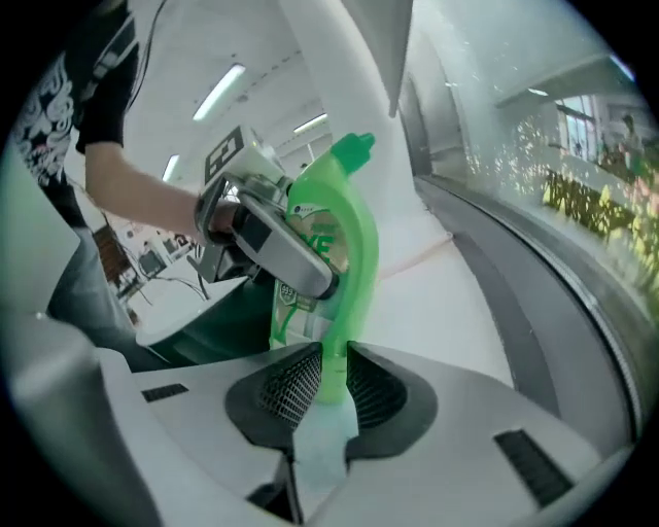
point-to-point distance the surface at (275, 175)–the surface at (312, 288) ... 12.3 cm
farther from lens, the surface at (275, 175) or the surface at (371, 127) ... the surface at (371, 127)
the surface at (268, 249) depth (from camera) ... 10.0 cm
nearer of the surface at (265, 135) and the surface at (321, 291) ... the surface at (321, 291)
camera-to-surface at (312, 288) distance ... 9.6 cm
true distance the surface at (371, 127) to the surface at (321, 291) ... 52.1 cm
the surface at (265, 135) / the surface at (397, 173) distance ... 585.5 cm
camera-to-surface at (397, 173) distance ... 42.1 cm
